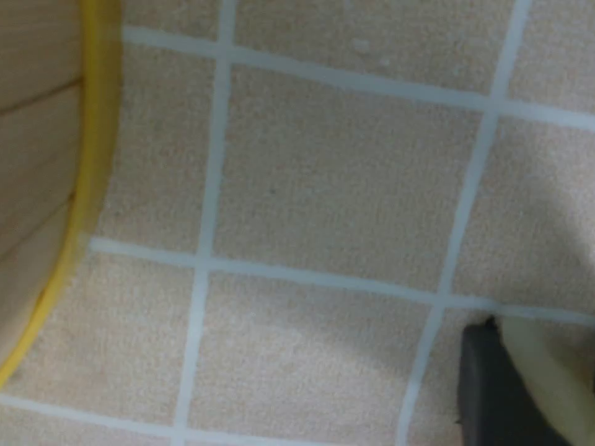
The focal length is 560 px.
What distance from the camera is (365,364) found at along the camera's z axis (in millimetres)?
116

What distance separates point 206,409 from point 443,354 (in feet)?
0.168

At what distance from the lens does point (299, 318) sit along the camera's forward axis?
0.112 m

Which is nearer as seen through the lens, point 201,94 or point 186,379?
point 201,94

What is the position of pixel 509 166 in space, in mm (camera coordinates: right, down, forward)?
(38, -10, 100)

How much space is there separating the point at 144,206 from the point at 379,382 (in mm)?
59

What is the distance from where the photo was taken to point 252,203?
0.337 feet

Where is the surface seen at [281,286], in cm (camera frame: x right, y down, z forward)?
(-0.3, 1.2, 10.9)

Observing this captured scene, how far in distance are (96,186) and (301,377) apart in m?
0.055

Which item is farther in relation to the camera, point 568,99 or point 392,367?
point 392,367

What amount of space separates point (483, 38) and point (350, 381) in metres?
0.071

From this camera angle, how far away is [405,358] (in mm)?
115

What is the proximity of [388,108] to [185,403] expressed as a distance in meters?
0.073

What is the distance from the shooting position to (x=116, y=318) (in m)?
0.112

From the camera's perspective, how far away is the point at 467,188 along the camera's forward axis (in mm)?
101

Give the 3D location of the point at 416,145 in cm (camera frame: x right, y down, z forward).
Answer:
(2.1, -1.4, 9.9)

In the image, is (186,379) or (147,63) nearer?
(147,63)

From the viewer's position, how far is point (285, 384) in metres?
0.118

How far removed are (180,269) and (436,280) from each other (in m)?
0.049

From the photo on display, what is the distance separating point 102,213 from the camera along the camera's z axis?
0.104 meters

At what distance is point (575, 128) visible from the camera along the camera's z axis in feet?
0.318
